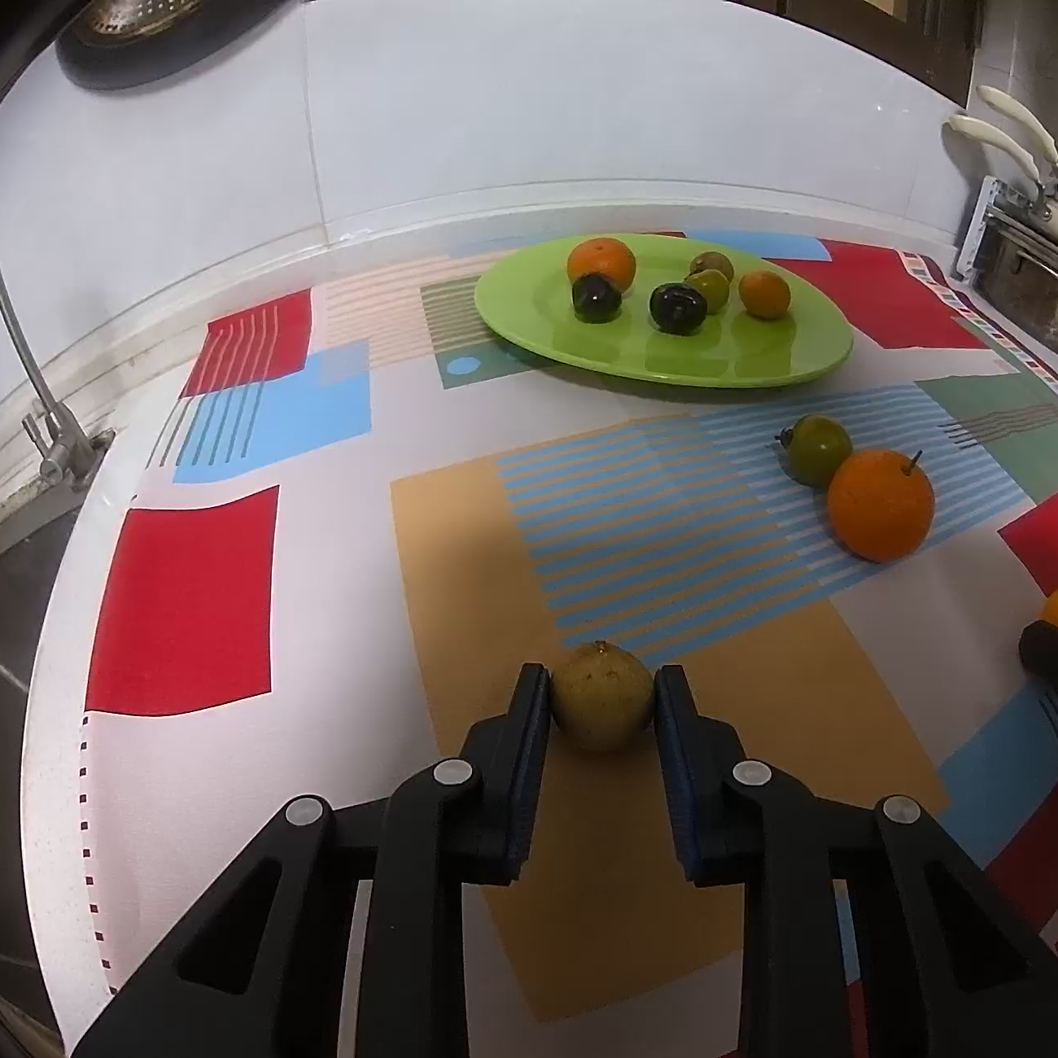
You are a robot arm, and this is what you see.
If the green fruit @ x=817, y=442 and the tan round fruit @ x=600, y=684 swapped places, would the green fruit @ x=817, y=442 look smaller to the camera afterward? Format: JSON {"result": "no"}
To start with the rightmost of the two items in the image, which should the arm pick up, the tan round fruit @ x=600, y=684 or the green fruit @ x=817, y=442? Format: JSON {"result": "the green fruit"}
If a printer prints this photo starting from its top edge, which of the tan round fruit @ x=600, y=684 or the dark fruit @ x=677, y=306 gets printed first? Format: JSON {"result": "the dark fruit"}
